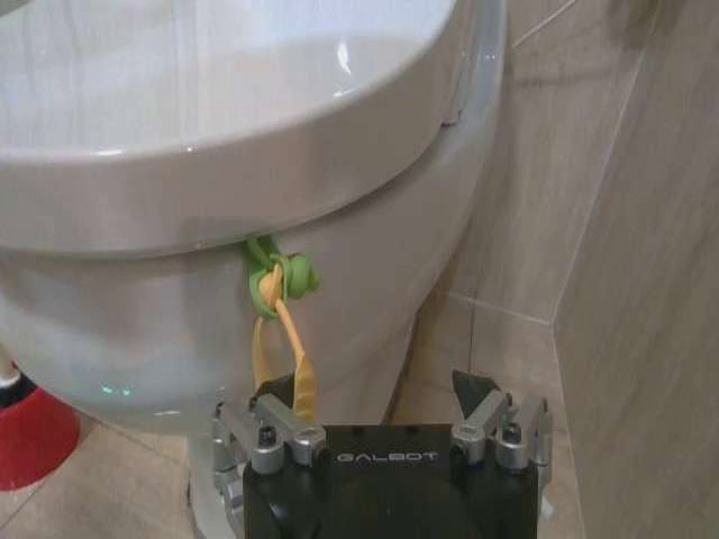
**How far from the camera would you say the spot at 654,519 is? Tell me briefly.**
Around 38.8 cm.

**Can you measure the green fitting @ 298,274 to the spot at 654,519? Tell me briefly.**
Approximately 44.3 cm.

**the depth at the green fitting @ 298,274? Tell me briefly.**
Roughly 20.6 cm.

